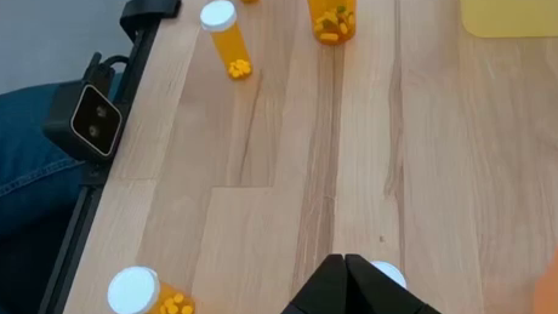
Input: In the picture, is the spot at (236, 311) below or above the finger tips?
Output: below
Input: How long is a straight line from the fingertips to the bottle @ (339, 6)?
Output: 26.6 centimeters
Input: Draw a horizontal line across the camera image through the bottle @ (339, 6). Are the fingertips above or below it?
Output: below
